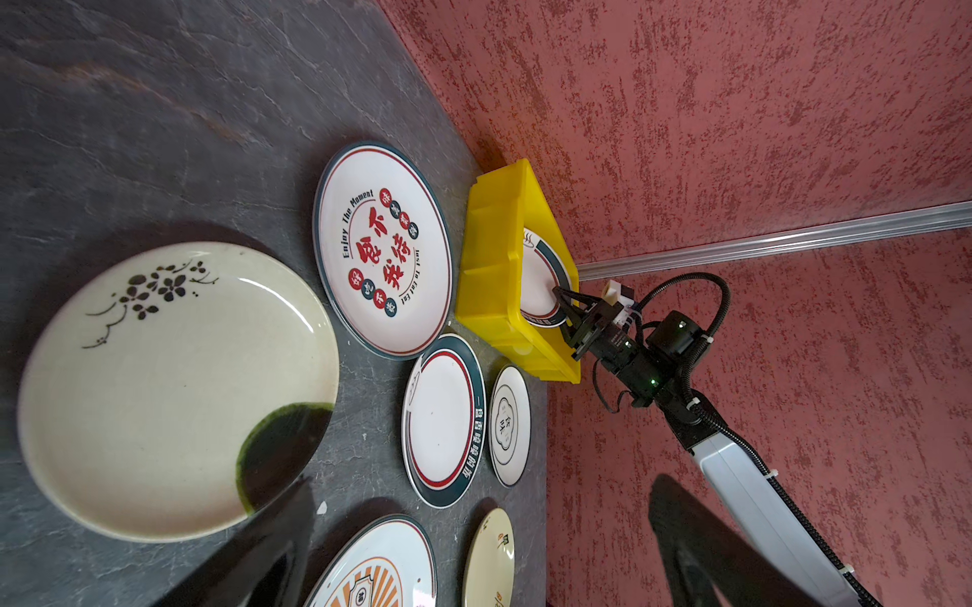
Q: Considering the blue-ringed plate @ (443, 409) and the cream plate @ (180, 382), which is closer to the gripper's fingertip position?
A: the cream plate
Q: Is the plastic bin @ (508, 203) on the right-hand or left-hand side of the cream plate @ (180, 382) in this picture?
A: right
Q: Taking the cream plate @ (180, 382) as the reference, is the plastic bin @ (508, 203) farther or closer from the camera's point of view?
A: farther
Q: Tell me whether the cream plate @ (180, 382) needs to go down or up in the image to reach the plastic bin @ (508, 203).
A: up
